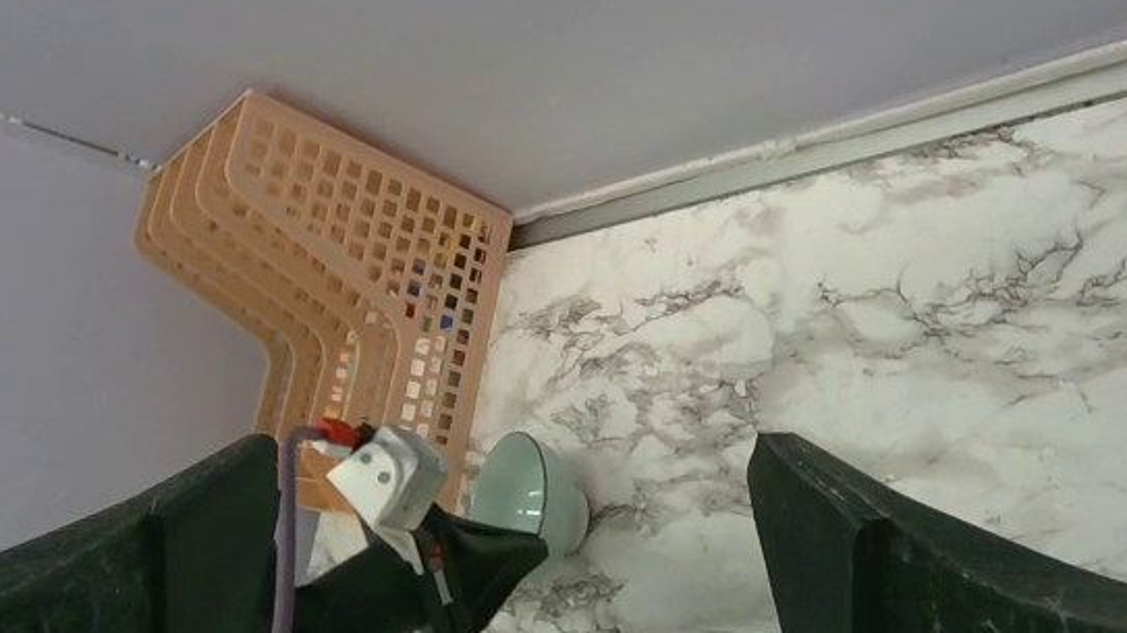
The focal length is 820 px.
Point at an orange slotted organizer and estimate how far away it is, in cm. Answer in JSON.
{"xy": [337, 252], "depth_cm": 69.9}
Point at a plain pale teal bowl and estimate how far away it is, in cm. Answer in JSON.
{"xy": [528, 490], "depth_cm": 61.6}
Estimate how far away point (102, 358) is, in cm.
86.9
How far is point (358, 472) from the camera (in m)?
0.42
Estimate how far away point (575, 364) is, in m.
0.68
